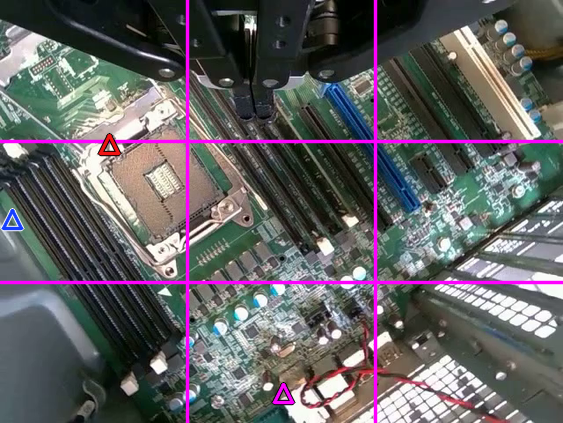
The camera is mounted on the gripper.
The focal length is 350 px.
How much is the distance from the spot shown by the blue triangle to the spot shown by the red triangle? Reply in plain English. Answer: The spot shown by the blue triangle and the spot shown by the red triangle are 0.074 metres apart.
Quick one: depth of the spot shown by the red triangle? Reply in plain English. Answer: From the viewpoint of this photo, the spot shown by the red triangle is 0.206 metres away.
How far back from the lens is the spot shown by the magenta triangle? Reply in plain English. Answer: Measured from the camera, the spot shown by the magenta triangle is 0.186 metres away.
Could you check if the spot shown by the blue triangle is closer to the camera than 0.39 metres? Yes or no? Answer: Yes.
